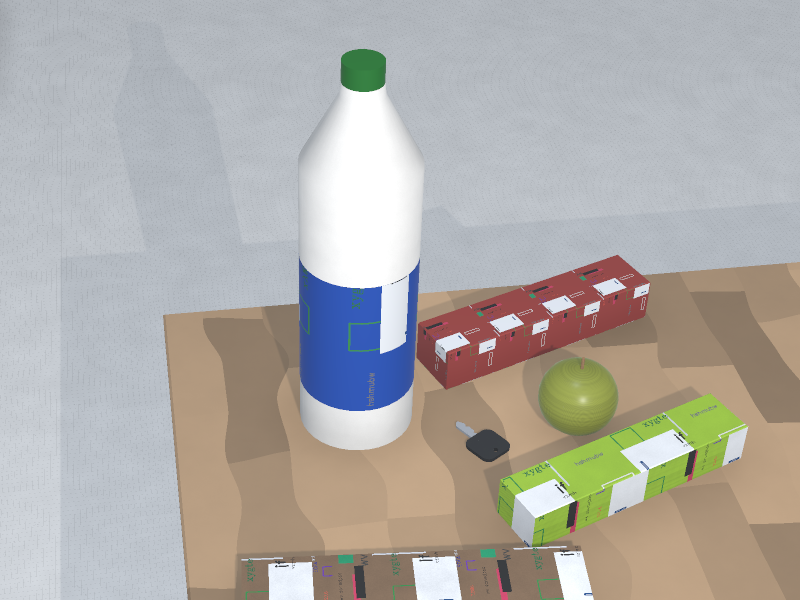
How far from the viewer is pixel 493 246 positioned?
2549 millimetres

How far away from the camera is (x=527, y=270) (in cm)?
249.6

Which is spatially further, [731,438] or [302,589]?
[731,438]

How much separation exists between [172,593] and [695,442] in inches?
39.14

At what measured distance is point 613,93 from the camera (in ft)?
9.804

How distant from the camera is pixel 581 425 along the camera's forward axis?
44.25 inches

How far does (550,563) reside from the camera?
40.41 inches

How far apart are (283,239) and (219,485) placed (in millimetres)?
1469

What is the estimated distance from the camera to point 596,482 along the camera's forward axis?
106.4 centimetres

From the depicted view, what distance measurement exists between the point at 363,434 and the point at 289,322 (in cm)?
16.9

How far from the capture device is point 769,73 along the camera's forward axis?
3078 millimetres

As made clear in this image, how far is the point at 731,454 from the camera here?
3.701 ft

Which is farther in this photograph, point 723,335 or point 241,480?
point 723,335

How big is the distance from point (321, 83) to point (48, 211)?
66.5cm

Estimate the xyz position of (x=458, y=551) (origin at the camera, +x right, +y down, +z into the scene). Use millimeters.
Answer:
(41, 175, 1032)

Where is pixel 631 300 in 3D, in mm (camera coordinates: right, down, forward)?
(196, 0, 1253)

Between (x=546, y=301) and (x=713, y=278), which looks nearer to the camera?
(x=546, y=301)
